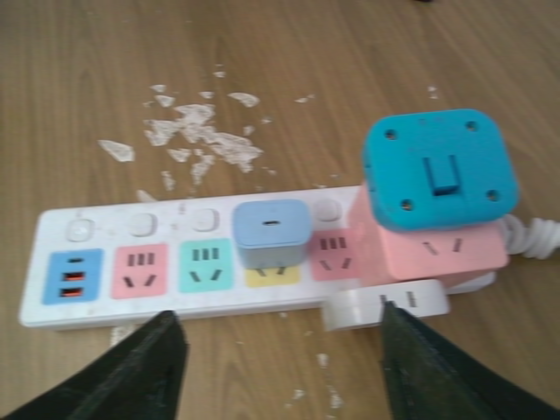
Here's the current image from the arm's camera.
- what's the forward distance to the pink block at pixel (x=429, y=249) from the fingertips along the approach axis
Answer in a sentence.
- Counting only the direction the gripper points, the pink block at pixel (x=429, y=249) is ahead of the jaw tips by 2.7 in.
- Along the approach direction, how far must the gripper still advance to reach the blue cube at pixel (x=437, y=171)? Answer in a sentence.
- Projected onto the approach axis, the distance from the fingertips to the blue cube at pixel (x=437, y=171) comes to 3.1 in.
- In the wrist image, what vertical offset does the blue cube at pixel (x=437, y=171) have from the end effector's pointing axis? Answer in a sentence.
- In the gripper frame, the vertical correction needed to align with the blue cube at pixel (x=437, y=171) is 0.7 in up.
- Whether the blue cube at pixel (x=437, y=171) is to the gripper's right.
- yes
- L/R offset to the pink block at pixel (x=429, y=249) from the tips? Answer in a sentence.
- Measured left/right from the fingertips, the pink block at pixel (x=429, y=249) sits 2.8 in to the right.
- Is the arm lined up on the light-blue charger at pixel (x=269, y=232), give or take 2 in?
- yes
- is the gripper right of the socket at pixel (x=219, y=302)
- yes
